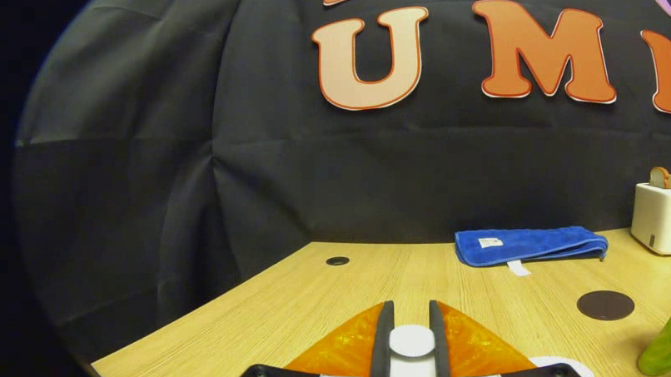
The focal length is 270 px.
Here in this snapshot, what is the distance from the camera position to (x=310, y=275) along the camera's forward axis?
0.53 meters

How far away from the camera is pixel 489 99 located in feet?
1.56

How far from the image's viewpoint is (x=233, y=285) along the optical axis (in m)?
0.75

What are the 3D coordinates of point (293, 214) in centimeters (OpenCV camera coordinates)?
(-11.9, 7.9, 73.1)

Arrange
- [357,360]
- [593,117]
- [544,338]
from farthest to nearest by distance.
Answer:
[593,117] > [544,338] > [357,360]

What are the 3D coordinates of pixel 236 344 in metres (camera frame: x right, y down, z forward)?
(-0.155, 0.233, 0.288)

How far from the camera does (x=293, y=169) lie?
691 millimetres

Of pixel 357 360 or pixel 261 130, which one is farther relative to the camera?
pixel 261 130

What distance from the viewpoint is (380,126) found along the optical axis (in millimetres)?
587

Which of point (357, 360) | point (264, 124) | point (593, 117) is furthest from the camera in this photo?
point (264, 124)

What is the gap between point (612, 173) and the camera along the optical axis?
1.198 ft

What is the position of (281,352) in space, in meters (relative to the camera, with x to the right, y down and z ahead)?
(-0.086, 0.231, 0.276)

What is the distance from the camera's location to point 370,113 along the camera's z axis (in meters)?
0.59

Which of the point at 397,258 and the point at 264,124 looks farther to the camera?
the point at 264,124

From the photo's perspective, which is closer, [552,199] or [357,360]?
[357,360]

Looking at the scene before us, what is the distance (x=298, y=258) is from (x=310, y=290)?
0.19 meters

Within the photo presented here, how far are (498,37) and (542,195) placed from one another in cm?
43.9

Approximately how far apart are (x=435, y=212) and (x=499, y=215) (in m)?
0.16

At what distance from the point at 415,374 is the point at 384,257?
0.52 metres

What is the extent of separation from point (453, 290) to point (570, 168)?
1.373ft

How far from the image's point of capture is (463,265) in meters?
0.48

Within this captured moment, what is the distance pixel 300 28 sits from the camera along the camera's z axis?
60.6 centimetres

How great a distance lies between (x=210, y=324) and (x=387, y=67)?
0.67m
